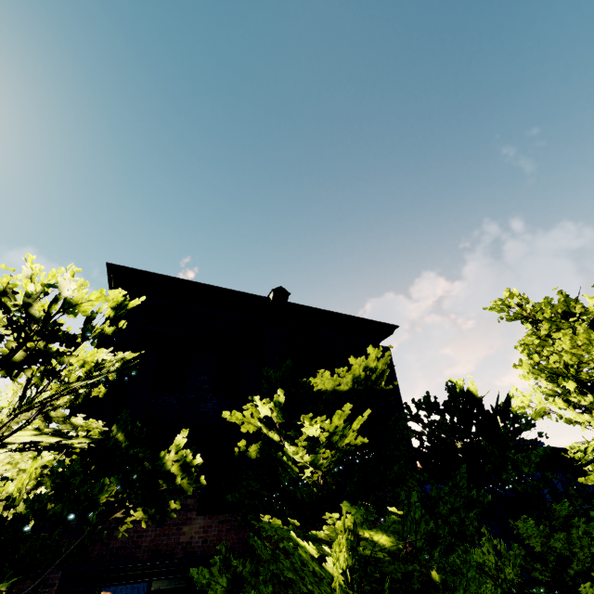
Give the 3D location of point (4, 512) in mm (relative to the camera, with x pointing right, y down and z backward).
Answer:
(-4699, 3463, -4766)

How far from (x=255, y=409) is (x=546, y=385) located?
16939mm

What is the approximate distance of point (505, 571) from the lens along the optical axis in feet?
20.7

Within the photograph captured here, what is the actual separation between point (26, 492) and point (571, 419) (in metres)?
21.9

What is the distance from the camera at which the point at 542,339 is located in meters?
14.5

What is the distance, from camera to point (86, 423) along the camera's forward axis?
22.1 feet

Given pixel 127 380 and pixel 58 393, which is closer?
pixel 58 393

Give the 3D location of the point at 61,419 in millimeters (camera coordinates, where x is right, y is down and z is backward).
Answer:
(-5180, 2687, -6539)

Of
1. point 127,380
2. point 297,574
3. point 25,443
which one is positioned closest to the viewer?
point 297,574

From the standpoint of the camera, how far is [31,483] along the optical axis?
5.48 m

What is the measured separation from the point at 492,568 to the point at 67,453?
976cm

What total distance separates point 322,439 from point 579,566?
6.92 meters

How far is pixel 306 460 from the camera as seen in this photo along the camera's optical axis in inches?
189

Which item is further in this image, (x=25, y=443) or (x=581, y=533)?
(x=581, y=533)

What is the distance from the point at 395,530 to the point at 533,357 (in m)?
13.7

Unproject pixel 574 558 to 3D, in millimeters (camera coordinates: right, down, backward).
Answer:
(6020, 5677, -6453)

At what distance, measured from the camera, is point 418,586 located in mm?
4410

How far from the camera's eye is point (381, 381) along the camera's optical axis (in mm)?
7227

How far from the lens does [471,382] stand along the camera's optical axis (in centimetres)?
873

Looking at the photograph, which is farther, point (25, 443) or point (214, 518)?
point (214, 518)

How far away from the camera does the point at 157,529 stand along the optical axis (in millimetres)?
7164

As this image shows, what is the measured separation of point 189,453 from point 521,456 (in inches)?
307

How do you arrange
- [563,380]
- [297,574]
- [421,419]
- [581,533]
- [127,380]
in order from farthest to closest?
[563,380], [421,419], [127,380], [581,533], [297,574]
